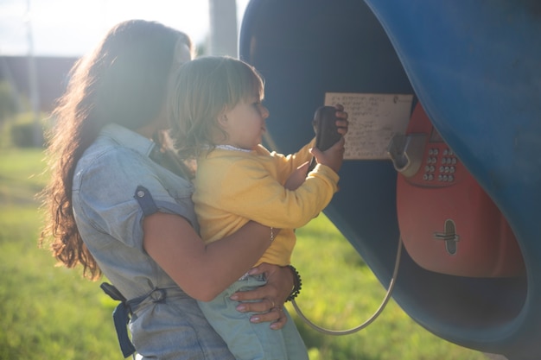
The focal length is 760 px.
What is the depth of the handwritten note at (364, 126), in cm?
213.7
